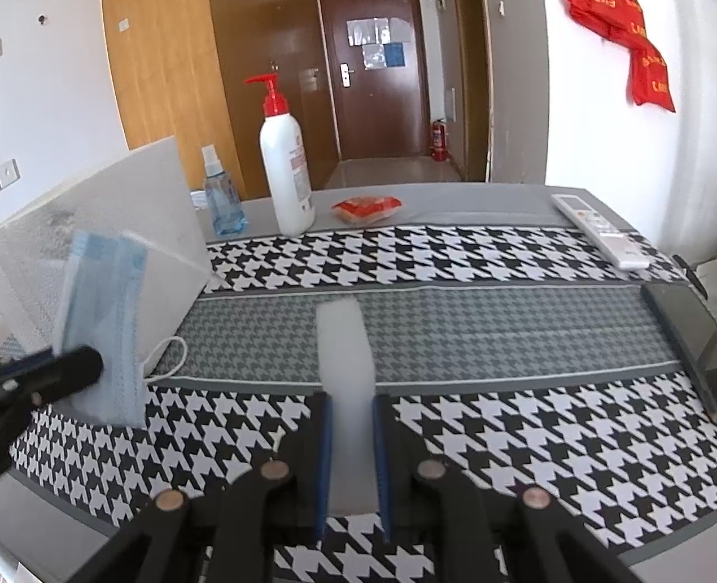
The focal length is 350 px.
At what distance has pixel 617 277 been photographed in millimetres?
282

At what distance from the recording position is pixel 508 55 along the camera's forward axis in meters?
1.279

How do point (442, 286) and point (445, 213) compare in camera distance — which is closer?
point (442, 286)

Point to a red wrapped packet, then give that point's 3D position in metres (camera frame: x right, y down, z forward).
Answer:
(366, 208), at (0.010, -0.099, 0.405)

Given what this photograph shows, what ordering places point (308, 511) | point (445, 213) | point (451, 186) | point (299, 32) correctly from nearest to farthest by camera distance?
point (308, 511) → point (445, 213) → point (451, 186) → point (299, 32)

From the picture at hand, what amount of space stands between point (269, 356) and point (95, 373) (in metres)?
0.140

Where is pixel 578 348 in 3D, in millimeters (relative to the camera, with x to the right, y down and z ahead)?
(163, 40, 216)

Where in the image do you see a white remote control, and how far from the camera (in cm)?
(602, 230), 32.4 cm

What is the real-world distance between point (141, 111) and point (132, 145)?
18.5 centimetres

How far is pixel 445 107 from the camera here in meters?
3.178

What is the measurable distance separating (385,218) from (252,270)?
0.177 meters

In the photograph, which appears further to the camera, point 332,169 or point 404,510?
point 332,169

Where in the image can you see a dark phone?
(701, 349)

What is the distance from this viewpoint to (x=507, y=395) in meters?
0.195

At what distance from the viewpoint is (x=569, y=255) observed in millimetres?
322

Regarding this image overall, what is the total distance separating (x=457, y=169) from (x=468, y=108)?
2.532 ft

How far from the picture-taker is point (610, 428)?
159 millimetres

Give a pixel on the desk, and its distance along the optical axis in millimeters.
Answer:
[492, 196], 467 millimeters

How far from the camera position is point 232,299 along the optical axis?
316 mm

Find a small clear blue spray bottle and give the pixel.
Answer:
(221, 196)

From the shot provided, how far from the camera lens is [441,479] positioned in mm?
72

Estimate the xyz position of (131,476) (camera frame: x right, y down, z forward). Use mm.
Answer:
(-146, 116, 163)
